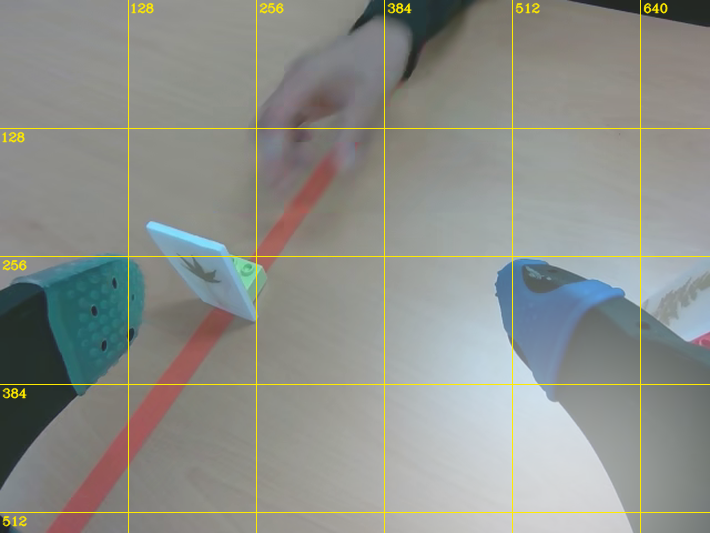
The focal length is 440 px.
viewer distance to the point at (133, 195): 410 mm.
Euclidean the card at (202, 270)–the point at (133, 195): 172 mm.
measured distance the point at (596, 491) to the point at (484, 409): 83 mm.
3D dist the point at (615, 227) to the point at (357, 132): 233 mm.
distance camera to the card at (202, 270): 295 mm.
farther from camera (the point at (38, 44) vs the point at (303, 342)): The point at (38, 44).
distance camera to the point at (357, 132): 328 mm.
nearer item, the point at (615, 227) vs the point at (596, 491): The point at (596, 491).
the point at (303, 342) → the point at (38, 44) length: 540 mm.
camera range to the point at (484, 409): 301 mm.
